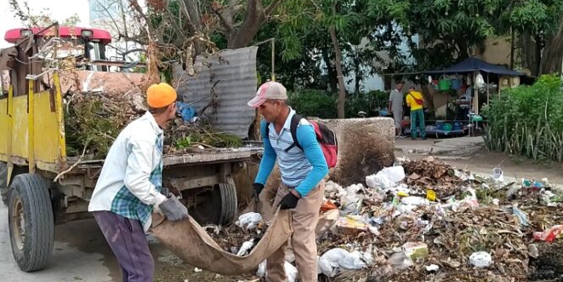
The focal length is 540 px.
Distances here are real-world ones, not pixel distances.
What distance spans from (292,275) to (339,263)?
40 centimetres

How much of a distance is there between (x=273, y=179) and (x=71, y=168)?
2.46m

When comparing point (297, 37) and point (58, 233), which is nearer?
point (58, 233)

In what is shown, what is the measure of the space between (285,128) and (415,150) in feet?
28.5

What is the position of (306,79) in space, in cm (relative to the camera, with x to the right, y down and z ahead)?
(91, -223, 1962)

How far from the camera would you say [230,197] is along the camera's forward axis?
5.97 metres

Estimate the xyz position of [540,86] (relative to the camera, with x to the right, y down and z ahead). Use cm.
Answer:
(465, -98, 969)

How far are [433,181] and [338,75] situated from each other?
8.06 m

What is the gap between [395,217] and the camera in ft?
17.6

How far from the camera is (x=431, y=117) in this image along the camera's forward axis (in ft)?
54.8

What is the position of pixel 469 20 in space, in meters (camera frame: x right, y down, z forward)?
(4.39, -2.80, 12.58)

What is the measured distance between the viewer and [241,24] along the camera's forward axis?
921 centimetres

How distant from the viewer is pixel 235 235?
552 cm

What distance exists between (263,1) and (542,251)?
813 centimetres

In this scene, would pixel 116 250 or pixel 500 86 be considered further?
pixel 500 86

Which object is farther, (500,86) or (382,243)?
(500,86)

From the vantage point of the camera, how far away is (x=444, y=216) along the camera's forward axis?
5.22 metres

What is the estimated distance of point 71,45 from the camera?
6206 millimetres

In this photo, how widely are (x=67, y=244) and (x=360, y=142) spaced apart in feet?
12.0

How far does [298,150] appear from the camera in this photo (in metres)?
3.83

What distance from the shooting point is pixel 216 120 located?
6336 mm

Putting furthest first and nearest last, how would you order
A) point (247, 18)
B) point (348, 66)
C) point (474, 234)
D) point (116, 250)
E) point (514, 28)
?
point (348, 66) > point (514, 28) > point (247, 18) > point (474, 234) > point (116, 250)

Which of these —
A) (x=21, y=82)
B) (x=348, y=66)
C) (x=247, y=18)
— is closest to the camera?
(x=21, y=82)
